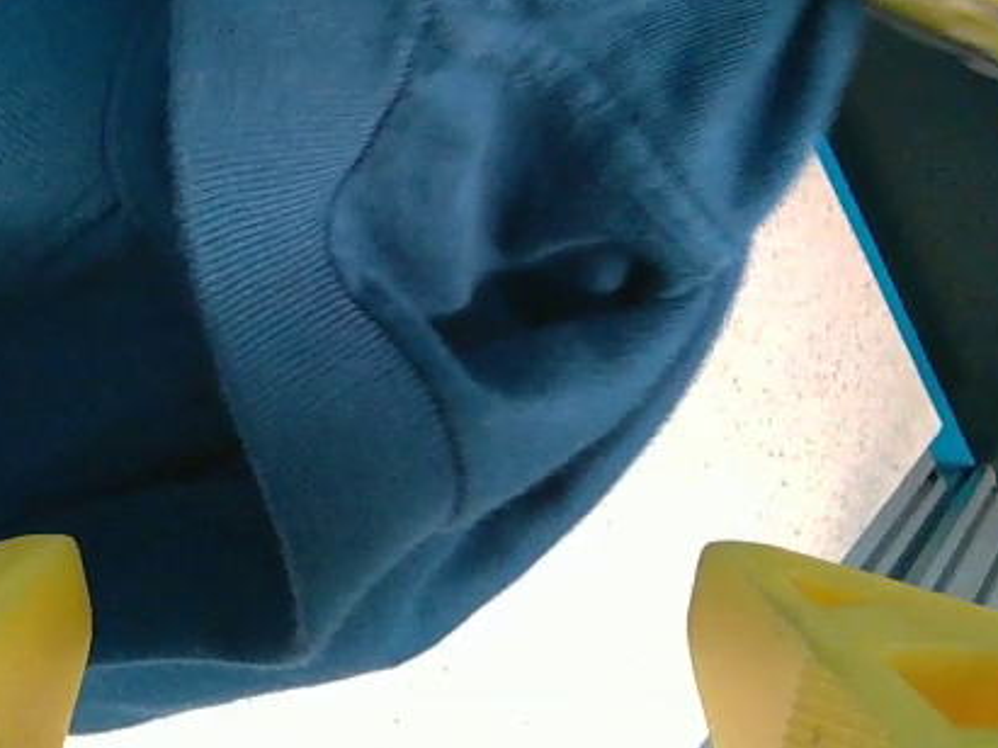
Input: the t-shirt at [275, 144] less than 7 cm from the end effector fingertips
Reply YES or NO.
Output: YES
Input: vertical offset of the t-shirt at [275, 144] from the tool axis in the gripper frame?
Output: up: 3.9 cm
